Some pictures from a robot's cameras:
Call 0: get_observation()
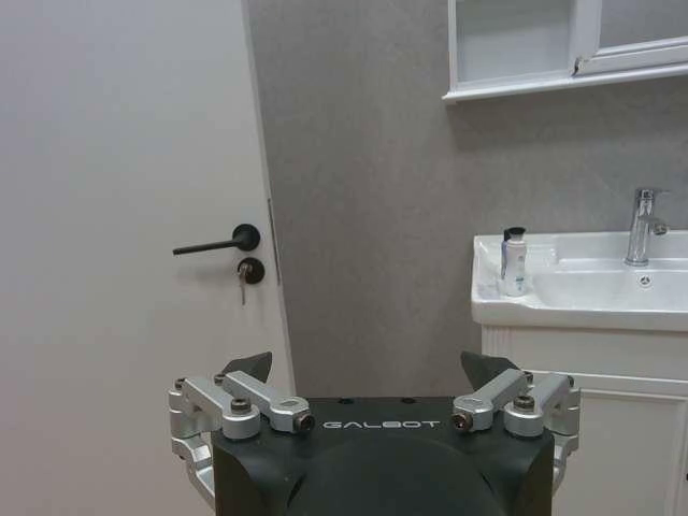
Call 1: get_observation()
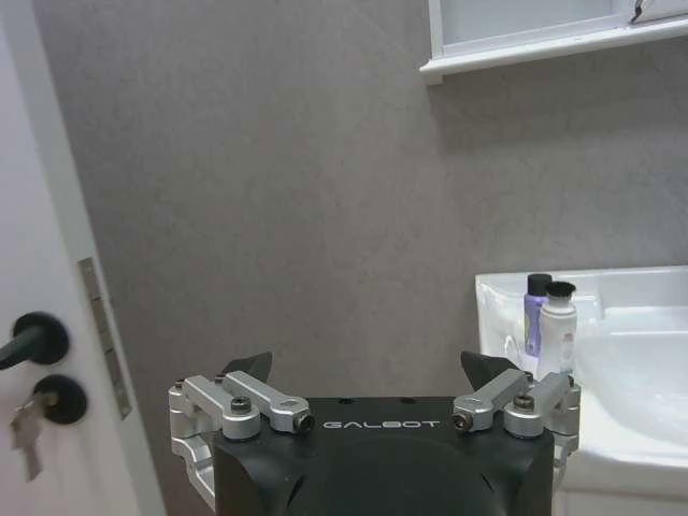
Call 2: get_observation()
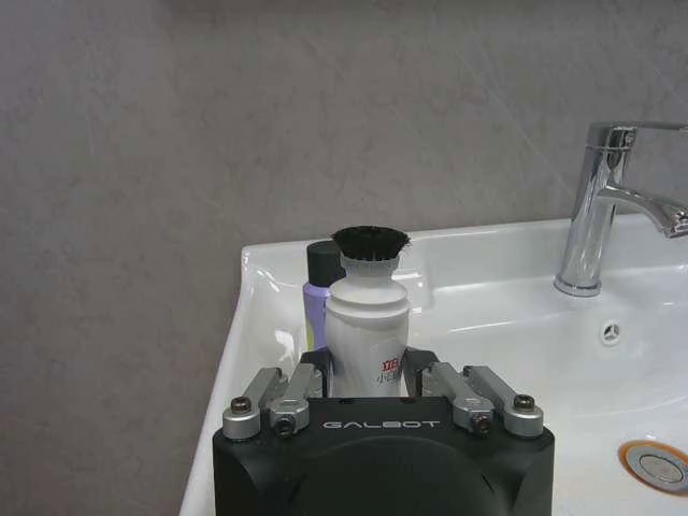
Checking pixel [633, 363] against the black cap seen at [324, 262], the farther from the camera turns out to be pixel [633, 363].
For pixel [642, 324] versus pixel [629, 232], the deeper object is pixel [629, 232].
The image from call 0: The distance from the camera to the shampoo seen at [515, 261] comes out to 86.2 centimetres.
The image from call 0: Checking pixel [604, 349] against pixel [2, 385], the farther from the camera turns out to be pixel [2, 385].
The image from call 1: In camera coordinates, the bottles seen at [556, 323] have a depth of 51.5 centimetres.
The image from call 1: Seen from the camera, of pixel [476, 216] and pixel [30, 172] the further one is pixel [476, 216].
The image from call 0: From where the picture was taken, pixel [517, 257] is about 85.3 centimetres away.
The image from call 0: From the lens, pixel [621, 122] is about 101.3 centimetres away.
